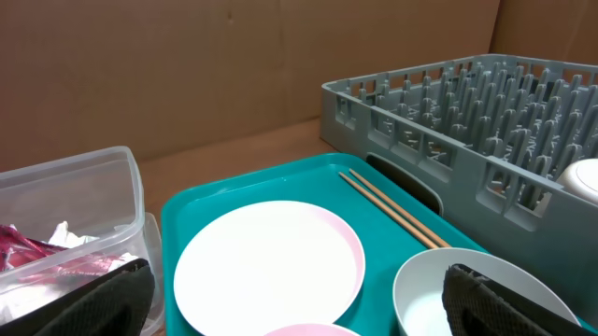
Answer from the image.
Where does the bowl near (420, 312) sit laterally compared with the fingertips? 10.5 cm to the right.
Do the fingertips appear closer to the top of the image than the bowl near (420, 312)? Yes.
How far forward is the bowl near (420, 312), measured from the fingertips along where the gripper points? 10.8 cm.
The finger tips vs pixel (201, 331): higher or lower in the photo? Higher.
